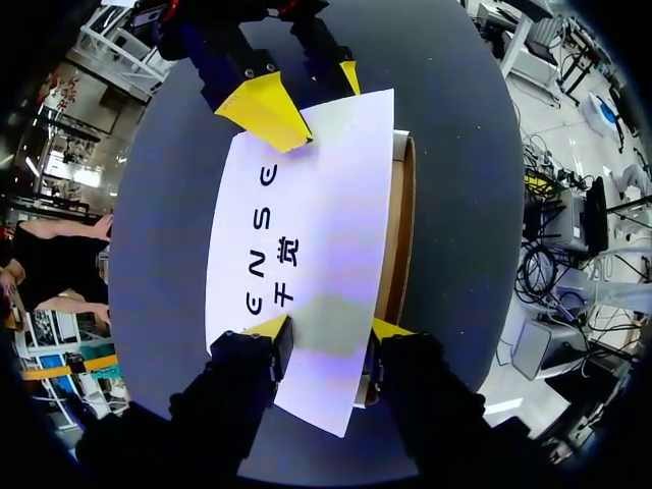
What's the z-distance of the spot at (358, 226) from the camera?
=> 9.2 centimeters.
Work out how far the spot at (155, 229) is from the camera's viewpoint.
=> 23.6 centimeters.
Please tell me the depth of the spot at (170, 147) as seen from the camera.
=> 24.5 centimeters.
